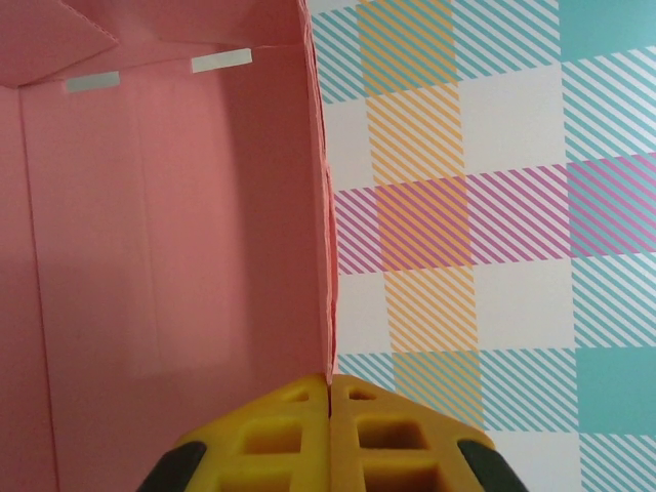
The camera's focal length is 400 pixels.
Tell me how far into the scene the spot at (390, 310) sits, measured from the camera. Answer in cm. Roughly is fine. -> 41 cm
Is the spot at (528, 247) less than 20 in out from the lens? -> yes
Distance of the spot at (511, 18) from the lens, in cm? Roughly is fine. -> 35 cm
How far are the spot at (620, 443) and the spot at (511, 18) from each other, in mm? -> 402 mm
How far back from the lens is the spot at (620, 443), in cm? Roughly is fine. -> 38 cm
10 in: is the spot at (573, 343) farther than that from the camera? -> yes
